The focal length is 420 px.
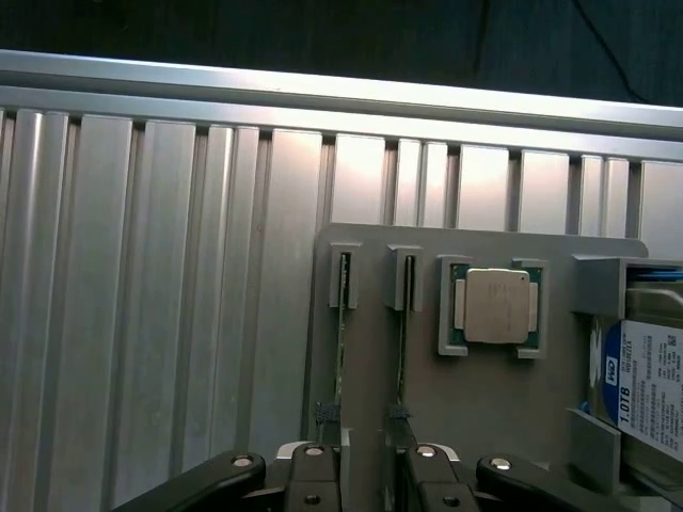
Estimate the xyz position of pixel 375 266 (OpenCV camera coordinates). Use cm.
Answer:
(2.1, 0.3, 25.6)

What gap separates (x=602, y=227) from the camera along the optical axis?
0.881ft

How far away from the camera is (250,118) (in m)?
0.263

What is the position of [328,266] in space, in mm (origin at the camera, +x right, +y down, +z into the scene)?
(-8, 3, 257)

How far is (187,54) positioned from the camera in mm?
1102

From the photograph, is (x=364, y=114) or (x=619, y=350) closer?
(x=619, y=350)

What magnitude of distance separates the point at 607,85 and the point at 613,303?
4.024 feet

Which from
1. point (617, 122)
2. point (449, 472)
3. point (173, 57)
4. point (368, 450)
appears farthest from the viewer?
point (173, 57)

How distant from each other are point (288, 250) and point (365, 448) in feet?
0.422

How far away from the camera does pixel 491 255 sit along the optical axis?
0.845 feet

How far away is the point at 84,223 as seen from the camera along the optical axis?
258 millimetres

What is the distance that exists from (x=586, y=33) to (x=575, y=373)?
1275 millimetres

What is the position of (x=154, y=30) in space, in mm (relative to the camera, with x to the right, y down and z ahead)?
(-494, -611, 1101)

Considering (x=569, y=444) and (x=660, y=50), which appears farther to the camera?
(x=660, y=50)

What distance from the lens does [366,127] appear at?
0.872ft

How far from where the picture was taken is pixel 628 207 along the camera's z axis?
0.272 metres

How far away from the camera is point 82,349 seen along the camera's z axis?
25.5 cm

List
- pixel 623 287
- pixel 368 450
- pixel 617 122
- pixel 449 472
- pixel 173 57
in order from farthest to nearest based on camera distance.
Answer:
pixel 173 57 > pixel 617 122 > pixel 368 450 > pixel 623 287 > pixel 449 472

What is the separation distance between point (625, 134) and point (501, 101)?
0.285 feet

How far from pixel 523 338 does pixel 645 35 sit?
138.3 cm

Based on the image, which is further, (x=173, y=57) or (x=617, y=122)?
(x=173, y=57)

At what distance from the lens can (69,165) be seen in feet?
0.855

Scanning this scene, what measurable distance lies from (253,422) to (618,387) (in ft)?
0.684
